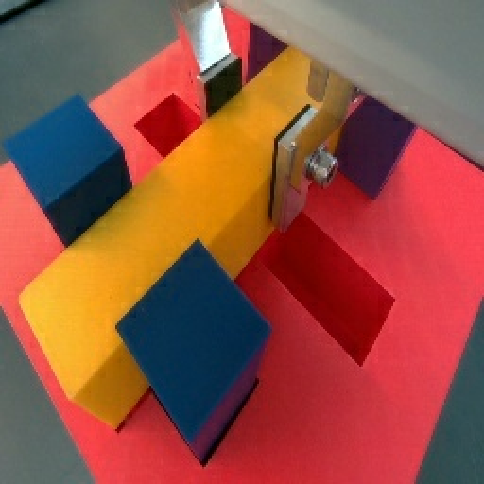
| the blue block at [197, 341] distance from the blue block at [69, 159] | 7 cm |
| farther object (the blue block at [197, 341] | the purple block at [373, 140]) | the purple block |
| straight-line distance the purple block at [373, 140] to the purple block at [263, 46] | 8 cm |
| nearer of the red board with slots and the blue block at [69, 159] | the blue block |
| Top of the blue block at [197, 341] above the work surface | 11 cm |
